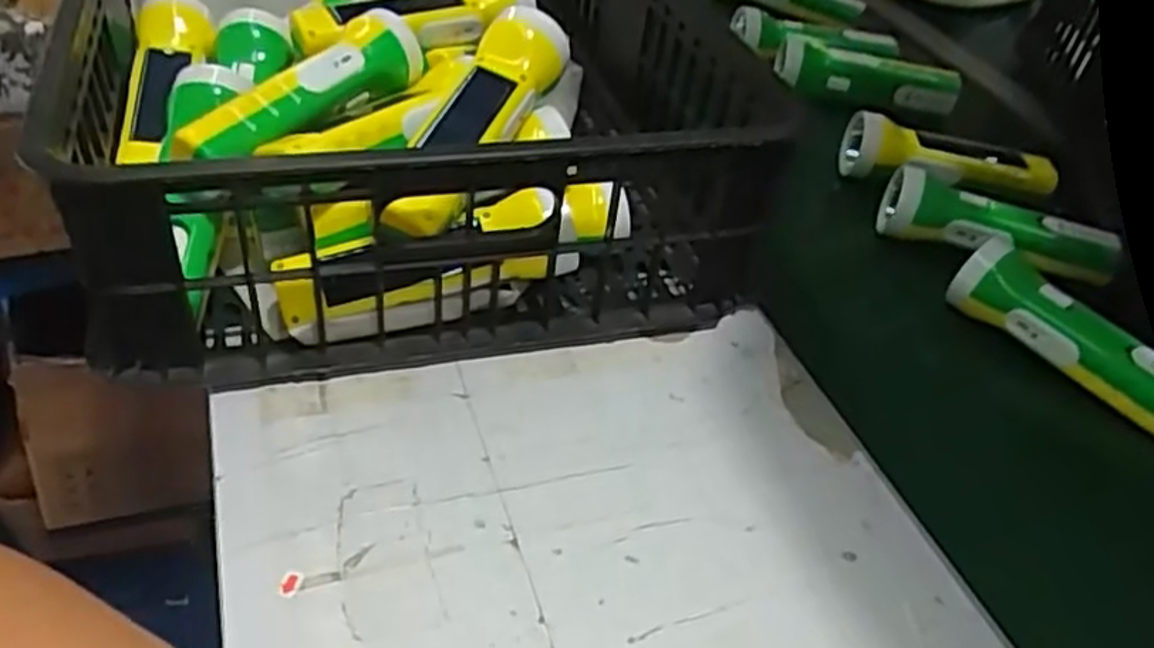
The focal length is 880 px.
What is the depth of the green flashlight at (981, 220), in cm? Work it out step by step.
Opposite edges: (881, 197), (1121, 253)
Real size ≈ 17.3 cm
Size in the image = √((1121 − 881)² + (253 − 197)²) = 246 px
Distance from the camera = focal length × real size / size in the image = 880 × 17.3 / 246 = 61.9 cm
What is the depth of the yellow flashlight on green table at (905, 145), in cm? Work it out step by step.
Opposite edges: (839, 148), (1057, 171)
Real size ≈ 16.9 cm
Size in the image = √((1057 − 839)² + (171 − 148)²) = 219 px
Distance from the camera = focal length × real size / size in the image = 880 × 16.9 / 219 = 67.9 cm
